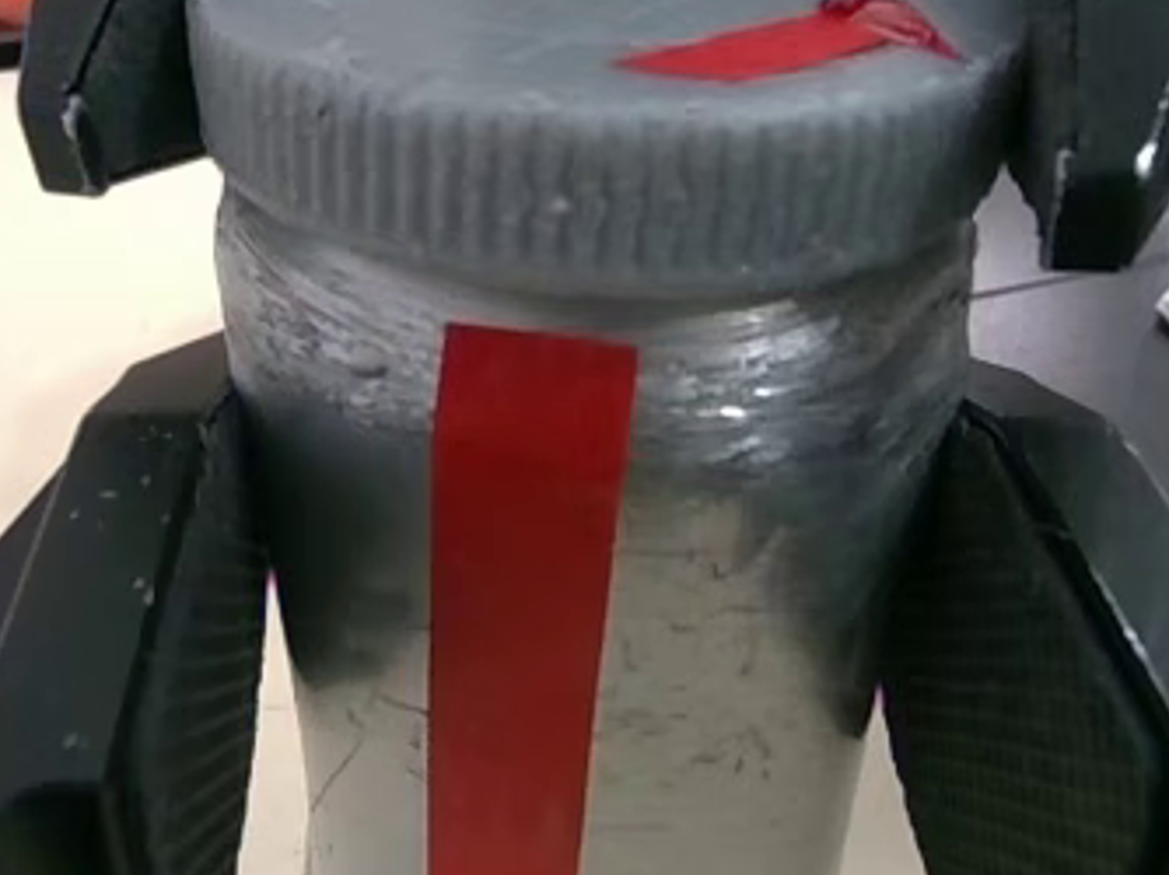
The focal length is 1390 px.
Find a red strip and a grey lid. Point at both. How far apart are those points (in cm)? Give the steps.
Red strip: at (537, 407), depth ≈ 6.8 cm
Grey lid: at (418, 22), depth ≈ 7.0 cm
Gap in the image plane ≈ 2.0 cm
Depth gap = 7.0 − 6.8 = 0.2 cm
Distance = √(gap in the image plane² + depth gap²) = √(2.0² + 0.2²) = 2.0 cm
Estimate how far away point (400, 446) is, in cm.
7.2
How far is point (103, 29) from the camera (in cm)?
7.5
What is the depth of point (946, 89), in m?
0.07
